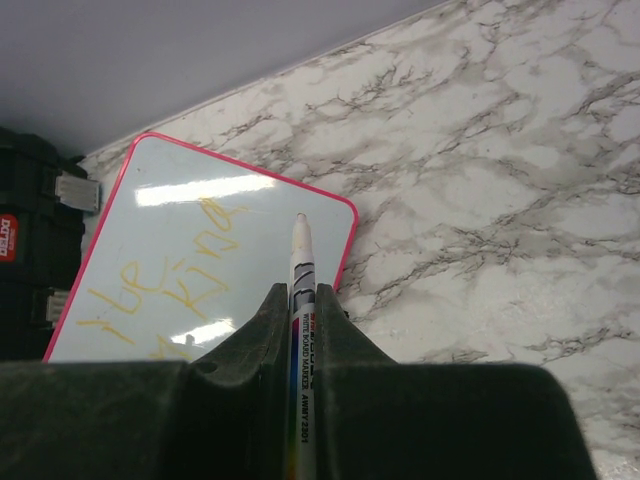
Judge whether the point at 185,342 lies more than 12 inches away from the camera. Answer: Yes
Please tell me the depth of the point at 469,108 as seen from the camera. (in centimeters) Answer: 52.9 centimeters
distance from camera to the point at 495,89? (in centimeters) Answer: 52.2 centimeters
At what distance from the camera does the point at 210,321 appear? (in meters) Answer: 0.474 meters
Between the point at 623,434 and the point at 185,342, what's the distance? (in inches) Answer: 18.6 inches
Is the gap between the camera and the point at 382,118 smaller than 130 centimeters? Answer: Yes
